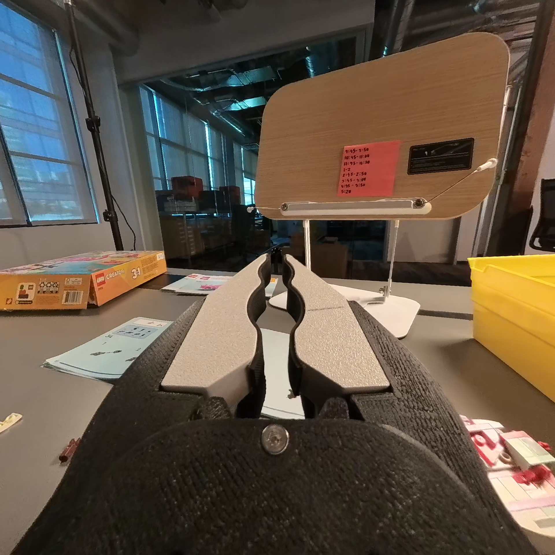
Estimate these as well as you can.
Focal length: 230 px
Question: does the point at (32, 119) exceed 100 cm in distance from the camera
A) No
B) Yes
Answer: B

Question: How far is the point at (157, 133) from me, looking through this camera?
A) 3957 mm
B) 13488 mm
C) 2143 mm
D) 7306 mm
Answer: A

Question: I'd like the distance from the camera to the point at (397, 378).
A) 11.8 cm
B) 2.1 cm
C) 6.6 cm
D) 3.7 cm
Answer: C

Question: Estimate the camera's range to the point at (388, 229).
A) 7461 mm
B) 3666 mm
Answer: B

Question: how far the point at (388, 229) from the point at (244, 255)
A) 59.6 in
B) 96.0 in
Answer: B

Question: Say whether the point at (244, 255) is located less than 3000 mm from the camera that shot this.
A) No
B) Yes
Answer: A

